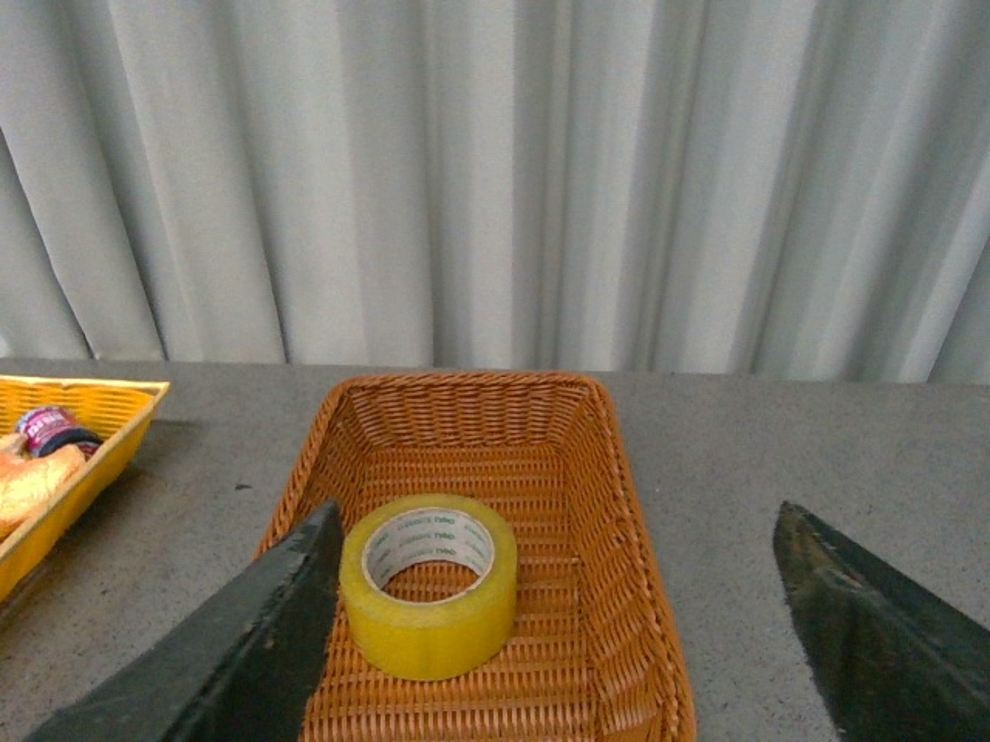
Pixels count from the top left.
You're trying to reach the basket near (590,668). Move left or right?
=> right
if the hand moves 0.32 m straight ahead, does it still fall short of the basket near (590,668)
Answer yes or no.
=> no
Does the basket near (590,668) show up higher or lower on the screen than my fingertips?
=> lower
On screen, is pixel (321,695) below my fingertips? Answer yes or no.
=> yes
